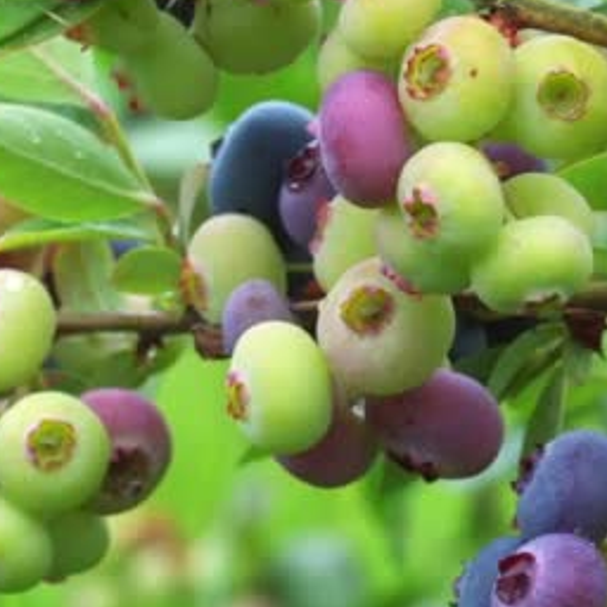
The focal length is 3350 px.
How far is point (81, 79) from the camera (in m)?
0.37
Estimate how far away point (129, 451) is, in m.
0.34
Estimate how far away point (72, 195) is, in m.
0.35
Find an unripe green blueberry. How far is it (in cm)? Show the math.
Location: (382, 333)
Opposite edges: (318, 307), (444, 359)
Size in the image = √((444 − 318)² + (359 − 307)²) = 136 px
True size ≈ 1.3 cm
Depth = focal length × true size / size in the image = 3350 × 1.3 / 136 = 32.0 cm
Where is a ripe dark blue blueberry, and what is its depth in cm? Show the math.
Location: (257, 162)
Opposite edges: (238, 212), (283, 103)
Size in the image = √((283 − 238)² + (212 − 103)²) = 118 px
True size ≈ 1.2 cm
Depth = focal length × true size / size in the image = 3350 × 1.2 / 118 = 34.1 cm
